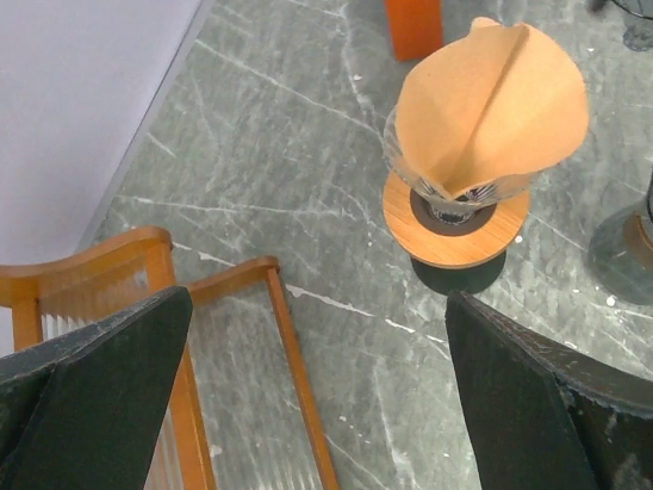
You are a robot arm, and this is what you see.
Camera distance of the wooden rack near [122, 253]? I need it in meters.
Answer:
Around 0.364m.
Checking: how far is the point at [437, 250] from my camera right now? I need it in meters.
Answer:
About 0.317m.
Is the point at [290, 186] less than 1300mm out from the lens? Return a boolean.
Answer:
true
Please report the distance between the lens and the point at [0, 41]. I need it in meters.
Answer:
It's roughly 0.469m from the lens.
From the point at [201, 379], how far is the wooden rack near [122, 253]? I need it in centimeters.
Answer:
18.8cm
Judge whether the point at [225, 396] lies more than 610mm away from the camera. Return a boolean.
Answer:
false
